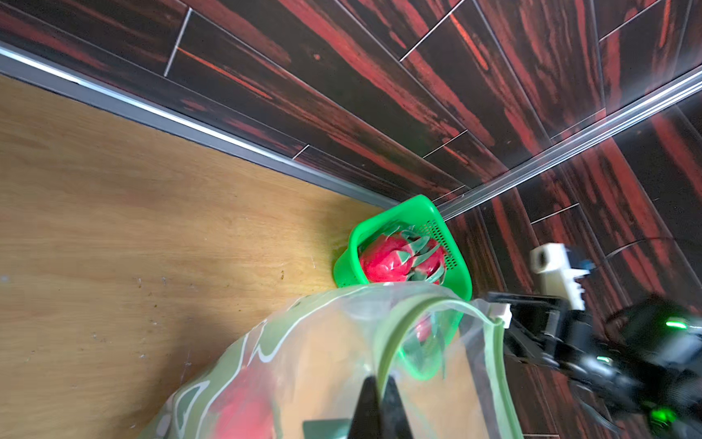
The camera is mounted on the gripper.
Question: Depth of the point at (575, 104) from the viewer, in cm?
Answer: 53.4 cm or so.

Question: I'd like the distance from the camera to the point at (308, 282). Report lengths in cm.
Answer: I'd say 46.5 cm.

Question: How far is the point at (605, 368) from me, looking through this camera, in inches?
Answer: Around 9.8 in.

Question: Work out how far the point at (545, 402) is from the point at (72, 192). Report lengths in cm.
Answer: It's about 91.8 cm.

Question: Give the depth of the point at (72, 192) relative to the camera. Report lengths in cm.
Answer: The camera is 31.5 cm from the point at (72, 192).

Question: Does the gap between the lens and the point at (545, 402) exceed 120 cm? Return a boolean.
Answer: False

